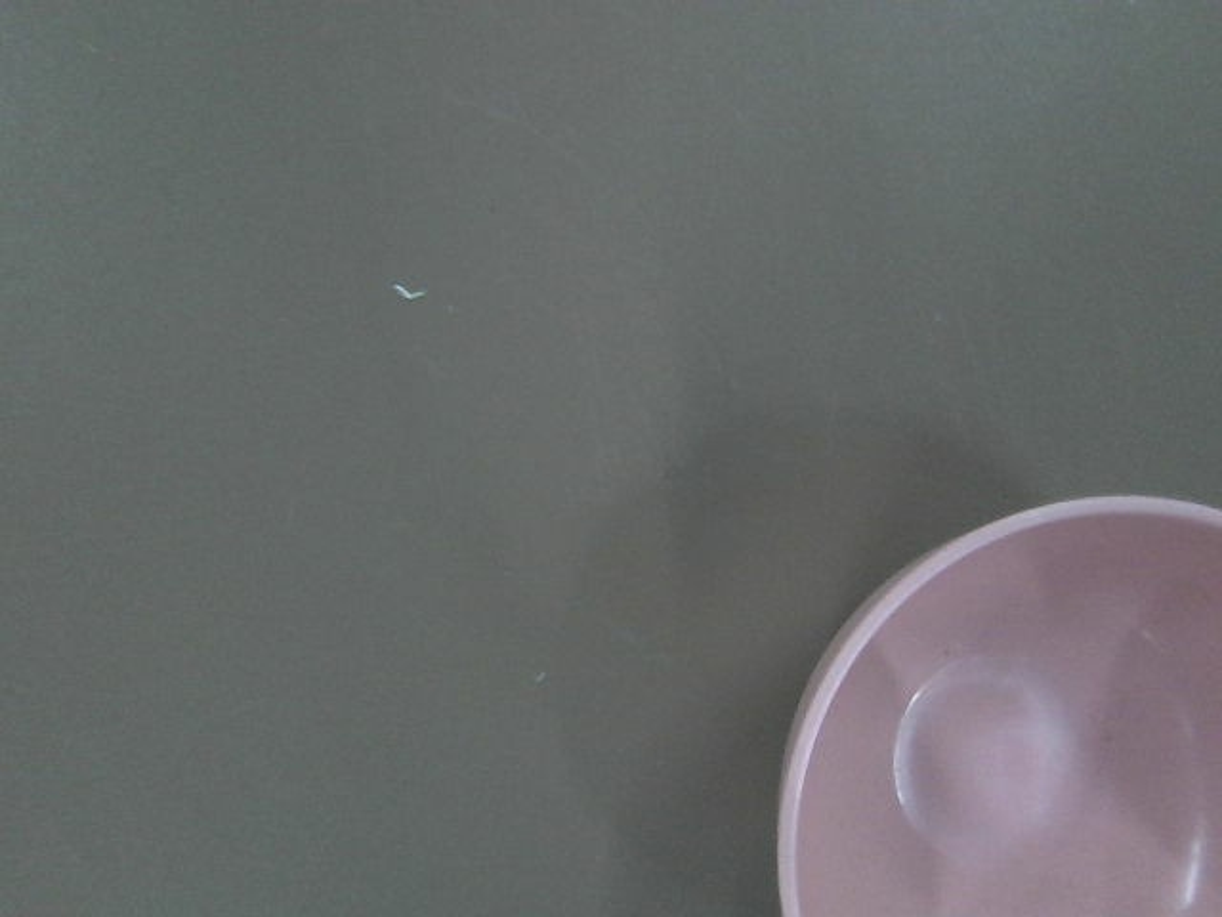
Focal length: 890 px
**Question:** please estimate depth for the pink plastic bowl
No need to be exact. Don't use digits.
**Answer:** Twenty-two centimetres

